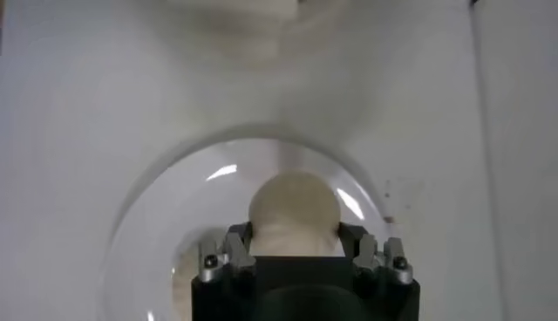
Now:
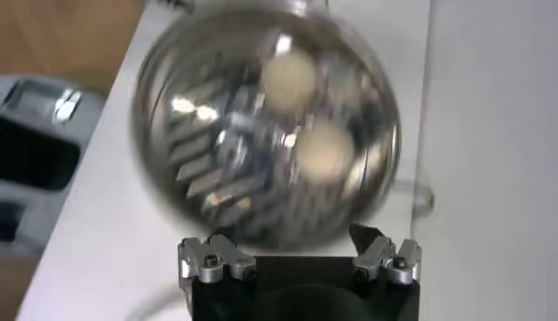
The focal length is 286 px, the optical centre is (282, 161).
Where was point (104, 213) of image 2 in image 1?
[57, 78]
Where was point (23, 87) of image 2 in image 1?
out of view
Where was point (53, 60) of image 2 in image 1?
out of view
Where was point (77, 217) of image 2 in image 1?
[21, 90]
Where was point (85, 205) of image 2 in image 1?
[28, 73]
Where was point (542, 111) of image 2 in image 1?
out of view
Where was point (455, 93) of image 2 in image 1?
out of view
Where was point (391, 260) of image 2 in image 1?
on the gripper
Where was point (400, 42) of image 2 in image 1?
out of view
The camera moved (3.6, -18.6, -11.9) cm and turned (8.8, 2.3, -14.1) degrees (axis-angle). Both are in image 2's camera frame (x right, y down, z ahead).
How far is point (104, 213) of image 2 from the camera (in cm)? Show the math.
Same point in image 1: (57, 78)
Lens distortion: small
Corrected for the turn = (57, 78) rotated by (-8.8, -2.3, 14.1) degrees = (71, 70)
Parallax in y = 70 − 213 = -143 px
Pixels from centre = 70 − 161 = -91 px
Depth = (focal length × move down − pixels from centre × move ahead) ÷ parallax = (286 × (-18.6) − (-91) × (-11.9)) ÷ (-143) = (-5319.6 − 1082.9) ÷ (-143) = -6402.5 ÷ (-143) = 44.8 cm
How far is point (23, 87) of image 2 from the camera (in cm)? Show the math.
Same point in image 1: out of view, so can't triangulate
Depth by eye ≈ 99.4 cm
